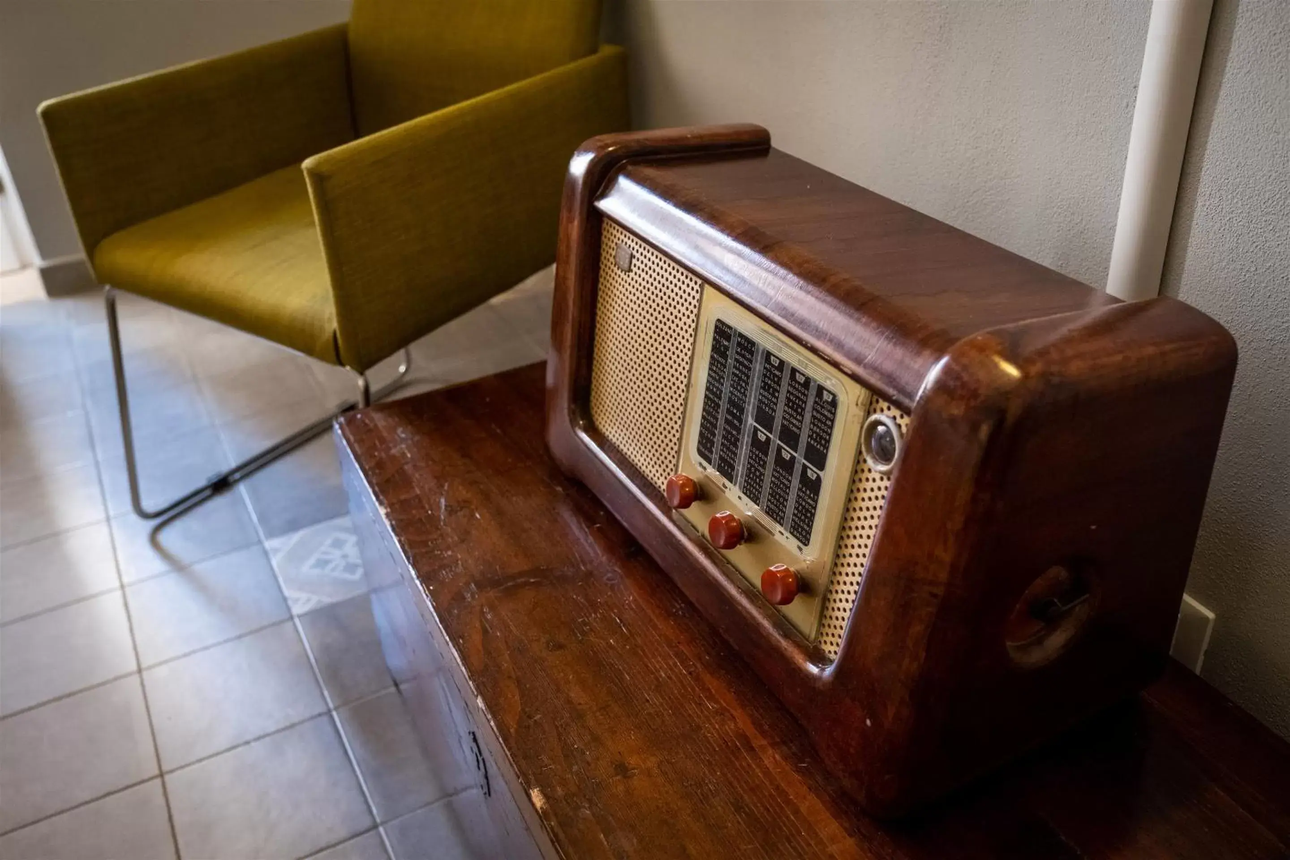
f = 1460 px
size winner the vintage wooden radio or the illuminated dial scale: The vintage wooden radio
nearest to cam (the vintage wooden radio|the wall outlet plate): The vintage wooden radio
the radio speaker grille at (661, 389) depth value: 119 cm
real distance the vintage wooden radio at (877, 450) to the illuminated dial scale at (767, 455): 12 cm
